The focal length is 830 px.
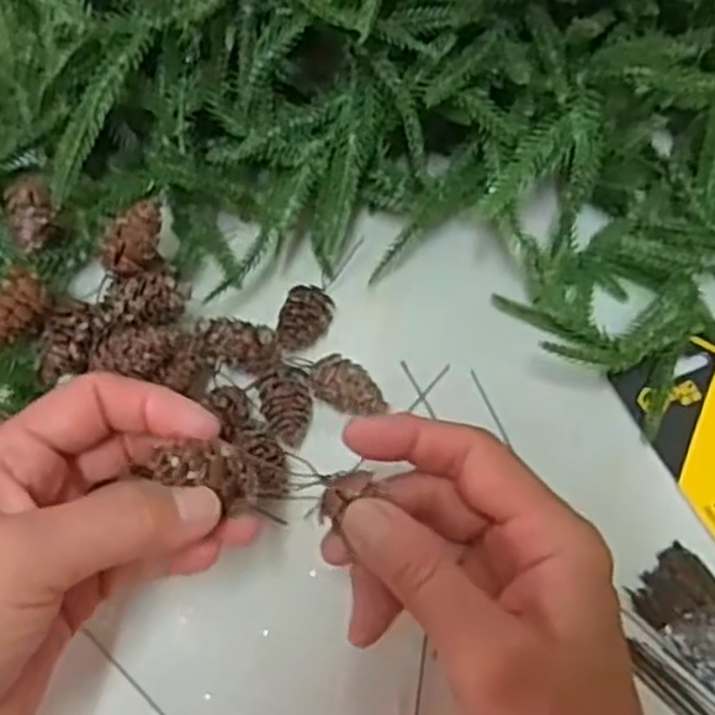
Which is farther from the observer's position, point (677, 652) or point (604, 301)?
point (604, 301)

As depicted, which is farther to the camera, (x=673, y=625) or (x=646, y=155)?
(x=646, y=155)

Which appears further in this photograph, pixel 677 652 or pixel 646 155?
pixel 646 155

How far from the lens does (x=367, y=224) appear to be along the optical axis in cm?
43.0

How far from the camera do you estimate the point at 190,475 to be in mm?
247

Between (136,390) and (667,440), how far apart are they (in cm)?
24.3

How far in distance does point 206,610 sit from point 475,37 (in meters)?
0.280

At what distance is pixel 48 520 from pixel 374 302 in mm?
218

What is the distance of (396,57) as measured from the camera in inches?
15.01

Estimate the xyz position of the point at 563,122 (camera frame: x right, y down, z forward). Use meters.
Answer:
(0.092, -0.106, 0.383)

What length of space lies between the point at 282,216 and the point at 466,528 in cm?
17.1

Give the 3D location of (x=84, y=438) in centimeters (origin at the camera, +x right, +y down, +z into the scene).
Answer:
(-8.8, 2.6, 26.0)

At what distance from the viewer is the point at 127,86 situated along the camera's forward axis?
1.175 ft

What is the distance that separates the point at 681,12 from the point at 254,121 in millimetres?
223

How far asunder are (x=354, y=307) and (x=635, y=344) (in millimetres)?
127

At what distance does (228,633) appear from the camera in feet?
1.042

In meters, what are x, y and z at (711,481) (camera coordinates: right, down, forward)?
(0.154, 0.054, 0.374)

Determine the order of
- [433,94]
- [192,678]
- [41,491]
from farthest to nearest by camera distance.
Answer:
1. [433,94]
2. [192,678]
3. [41,491]

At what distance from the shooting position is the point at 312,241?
16.11 inches

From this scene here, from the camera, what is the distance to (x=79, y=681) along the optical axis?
0.999 ft

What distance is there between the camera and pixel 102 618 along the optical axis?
0.314 meters

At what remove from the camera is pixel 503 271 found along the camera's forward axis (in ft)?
1.403

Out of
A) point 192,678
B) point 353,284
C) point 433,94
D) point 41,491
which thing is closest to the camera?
point 41,491
